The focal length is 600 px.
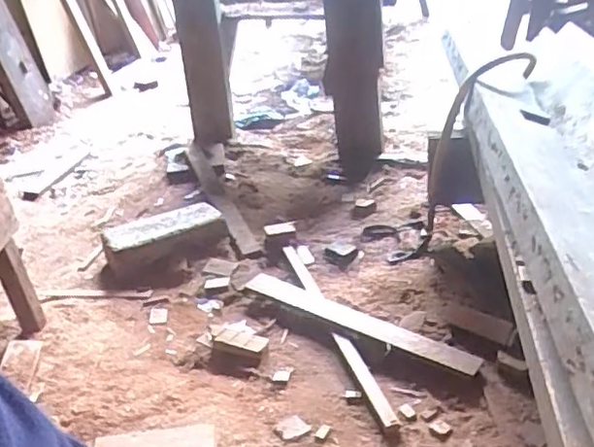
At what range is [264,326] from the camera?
3.856 feet

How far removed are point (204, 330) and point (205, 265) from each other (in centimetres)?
24.6

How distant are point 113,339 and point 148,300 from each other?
0.142 metres

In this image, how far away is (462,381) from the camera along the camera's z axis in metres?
0.963

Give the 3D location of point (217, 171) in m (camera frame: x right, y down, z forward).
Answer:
(-0.252, -0.165, 1.903)

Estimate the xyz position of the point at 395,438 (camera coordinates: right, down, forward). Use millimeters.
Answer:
(149, 326, 907)

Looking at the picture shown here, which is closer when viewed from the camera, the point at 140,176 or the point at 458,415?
the point at 458,415

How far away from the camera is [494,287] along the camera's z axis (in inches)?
43.55

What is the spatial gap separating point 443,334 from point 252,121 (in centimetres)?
162.3

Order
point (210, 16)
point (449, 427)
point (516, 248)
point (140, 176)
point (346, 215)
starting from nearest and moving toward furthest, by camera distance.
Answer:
point (516, 248) < point (449, 427) < point (346, 215) < point (140, 176) < point (210, 16)

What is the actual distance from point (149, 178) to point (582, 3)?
4.660ft

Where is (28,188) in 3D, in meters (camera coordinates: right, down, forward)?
(-0.911, -0.120, 2.031)

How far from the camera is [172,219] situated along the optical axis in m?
1.506

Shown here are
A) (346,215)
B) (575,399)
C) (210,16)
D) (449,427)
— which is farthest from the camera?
(210,16)

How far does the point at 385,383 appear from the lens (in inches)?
39.51

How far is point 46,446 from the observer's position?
23.9 centimetres

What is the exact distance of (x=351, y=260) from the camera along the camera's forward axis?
134.4 cm

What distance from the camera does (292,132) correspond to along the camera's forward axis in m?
2.291

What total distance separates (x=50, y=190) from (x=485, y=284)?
147.2 centimetres

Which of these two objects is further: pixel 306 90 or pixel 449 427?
pixel 306 90

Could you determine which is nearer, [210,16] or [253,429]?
[253,429]

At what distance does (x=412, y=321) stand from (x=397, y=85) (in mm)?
1576

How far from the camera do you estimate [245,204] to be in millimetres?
1742
